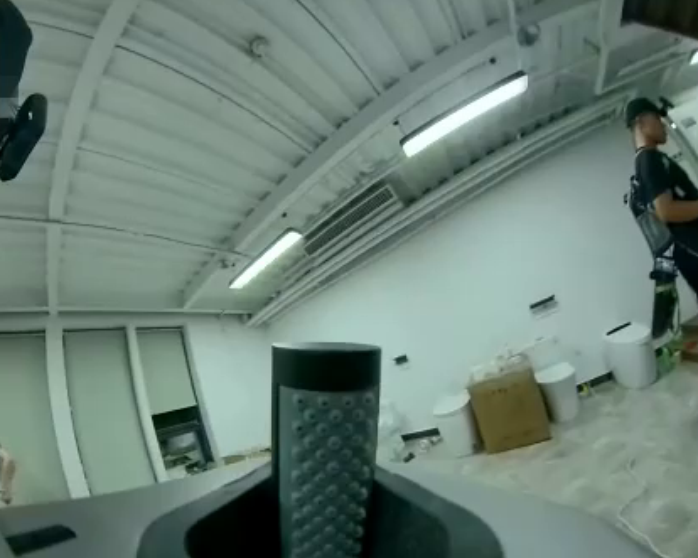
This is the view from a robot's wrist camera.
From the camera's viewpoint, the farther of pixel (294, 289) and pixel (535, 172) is pixel (294, 289).
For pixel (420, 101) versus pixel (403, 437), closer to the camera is pixel (420, 101).
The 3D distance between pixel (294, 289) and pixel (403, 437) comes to 2.57 m.
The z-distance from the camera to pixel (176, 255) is 2.51 m.
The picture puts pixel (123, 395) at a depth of 2.14 m.
